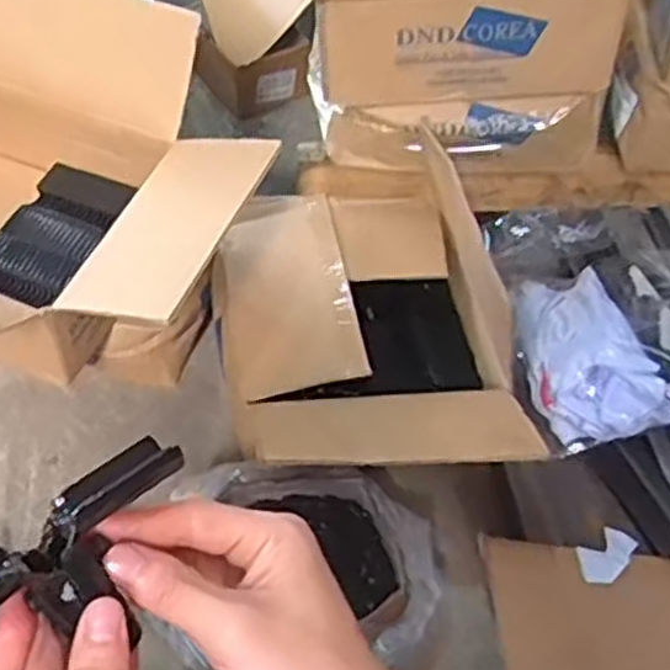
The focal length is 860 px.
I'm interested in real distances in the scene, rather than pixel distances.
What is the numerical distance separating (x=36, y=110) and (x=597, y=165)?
68.9 cm

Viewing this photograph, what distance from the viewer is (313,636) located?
1.108 ft

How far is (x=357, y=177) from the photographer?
108.9 cm

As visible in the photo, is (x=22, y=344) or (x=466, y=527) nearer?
(x=22, y=344)

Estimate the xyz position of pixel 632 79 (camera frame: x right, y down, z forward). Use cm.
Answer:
(33.8, -29.3, 102.5)

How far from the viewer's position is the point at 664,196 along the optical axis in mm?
1155

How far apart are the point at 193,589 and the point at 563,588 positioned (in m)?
0.610

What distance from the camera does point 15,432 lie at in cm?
99.9

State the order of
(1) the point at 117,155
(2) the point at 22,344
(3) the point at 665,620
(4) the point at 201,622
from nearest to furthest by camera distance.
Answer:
1. (4) the point at 201,622
2. (2) the point at 22,344
3. (3) the point at 665,620
4. (1) the point at 117,155

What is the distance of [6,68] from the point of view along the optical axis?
0.949 m

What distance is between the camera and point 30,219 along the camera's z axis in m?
0.986

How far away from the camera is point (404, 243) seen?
3.514 feet

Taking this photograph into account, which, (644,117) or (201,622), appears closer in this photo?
(201,622)

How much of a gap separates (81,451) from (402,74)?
555 mm

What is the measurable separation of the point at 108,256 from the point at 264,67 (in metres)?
0.619

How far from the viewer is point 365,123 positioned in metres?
1.017

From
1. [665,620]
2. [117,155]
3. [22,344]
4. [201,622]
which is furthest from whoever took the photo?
[117,155]

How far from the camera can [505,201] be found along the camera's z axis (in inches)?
45.07

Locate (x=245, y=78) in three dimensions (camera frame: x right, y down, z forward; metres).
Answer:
(-0.141, -0.400, 1.332)

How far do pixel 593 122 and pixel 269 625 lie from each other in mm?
843

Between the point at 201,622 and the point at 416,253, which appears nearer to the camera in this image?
the point at 201,622

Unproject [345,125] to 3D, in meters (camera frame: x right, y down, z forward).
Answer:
(0.011, -0.251, 1.032)

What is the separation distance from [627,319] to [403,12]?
1.322ft
